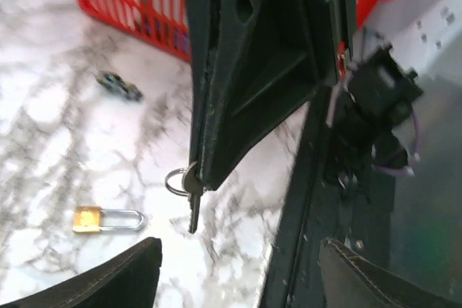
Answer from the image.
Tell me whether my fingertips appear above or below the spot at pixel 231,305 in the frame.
above
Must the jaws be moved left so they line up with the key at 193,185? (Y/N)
Y
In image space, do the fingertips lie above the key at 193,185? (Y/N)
N
